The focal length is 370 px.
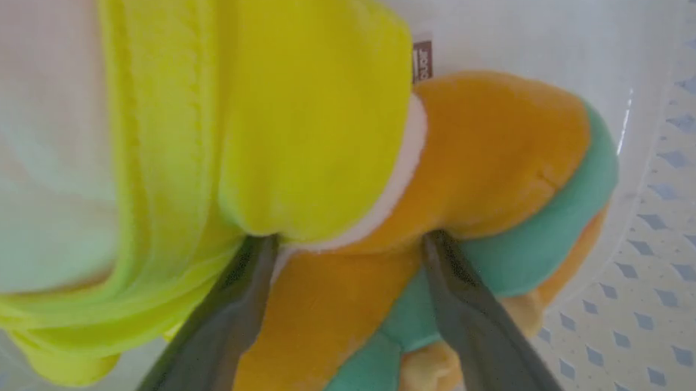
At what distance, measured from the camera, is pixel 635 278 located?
138 mm

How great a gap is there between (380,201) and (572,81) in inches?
3.96

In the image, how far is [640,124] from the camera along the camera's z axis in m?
0.133

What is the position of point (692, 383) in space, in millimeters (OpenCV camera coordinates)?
(114, 62, 111)

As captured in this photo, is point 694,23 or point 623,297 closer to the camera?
point 694,23

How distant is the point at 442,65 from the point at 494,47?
0.019 metres

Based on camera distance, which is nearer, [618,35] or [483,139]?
[483,139]

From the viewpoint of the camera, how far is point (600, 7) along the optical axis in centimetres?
12.4

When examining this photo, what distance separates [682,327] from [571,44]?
0.351 feet

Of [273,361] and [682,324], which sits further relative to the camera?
[682,324]

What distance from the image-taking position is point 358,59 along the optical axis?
0.243 feet

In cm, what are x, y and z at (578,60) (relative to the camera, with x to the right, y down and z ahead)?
(8.3, -4.9, 13.2)

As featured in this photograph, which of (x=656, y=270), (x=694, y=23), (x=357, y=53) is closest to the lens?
(x=357, y=53)

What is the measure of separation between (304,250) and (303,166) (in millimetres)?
27

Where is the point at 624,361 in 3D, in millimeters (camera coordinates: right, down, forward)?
(103, 62, 129)

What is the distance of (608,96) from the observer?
0.445 feet

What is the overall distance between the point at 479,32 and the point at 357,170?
8.3cm

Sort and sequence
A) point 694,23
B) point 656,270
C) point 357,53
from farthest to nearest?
point 656,270
point 694,23
point 357,53

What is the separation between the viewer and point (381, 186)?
0.271ft

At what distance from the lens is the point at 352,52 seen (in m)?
0.073

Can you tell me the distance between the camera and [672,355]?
0.390ft

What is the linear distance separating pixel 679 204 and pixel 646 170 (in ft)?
0.055

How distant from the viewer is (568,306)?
6.11 inches
